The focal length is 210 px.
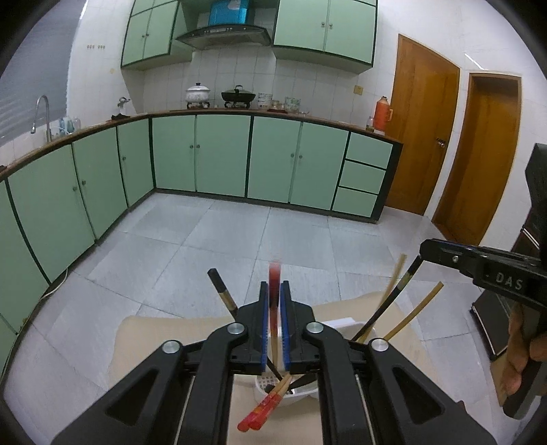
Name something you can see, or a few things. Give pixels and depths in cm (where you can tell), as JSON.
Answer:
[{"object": "tan-covered table", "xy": [154, 346]}, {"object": "dark gold-banded chopstick", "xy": [222, 294]}, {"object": "white slotted utensil holder", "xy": [304, 394], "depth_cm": 15.7}, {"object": "blurred red-topped chopstick", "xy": [274, 277]}]

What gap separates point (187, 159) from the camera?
5.330 feet

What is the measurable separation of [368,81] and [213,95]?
1.555m

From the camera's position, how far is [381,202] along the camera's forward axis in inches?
64.72

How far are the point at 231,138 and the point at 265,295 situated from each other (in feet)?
5.308

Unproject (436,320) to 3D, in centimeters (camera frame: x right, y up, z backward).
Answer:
(100.7, -53.9, -91.6)

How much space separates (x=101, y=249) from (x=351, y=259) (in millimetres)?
1732

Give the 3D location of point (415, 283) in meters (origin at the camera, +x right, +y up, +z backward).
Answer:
(0.989, -0.348, -1.183)

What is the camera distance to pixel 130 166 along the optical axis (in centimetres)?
135.4

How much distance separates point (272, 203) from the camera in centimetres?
179.9

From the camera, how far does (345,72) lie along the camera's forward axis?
148.6cm

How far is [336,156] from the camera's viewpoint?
1486 millimetres

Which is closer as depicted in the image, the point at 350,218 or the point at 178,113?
the point at 178,113

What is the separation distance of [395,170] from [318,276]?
3.608 ft

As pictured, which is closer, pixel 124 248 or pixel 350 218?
pixel 124 248

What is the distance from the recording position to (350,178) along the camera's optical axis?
1.569 meters

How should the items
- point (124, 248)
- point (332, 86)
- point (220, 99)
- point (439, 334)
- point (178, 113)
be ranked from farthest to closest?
point (220, 99) > point (332, 86) > point (178, 113) > point (124, 248) > point (439, 334)

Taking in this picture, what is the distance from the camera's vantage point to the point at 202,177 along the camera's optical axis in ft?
5.625
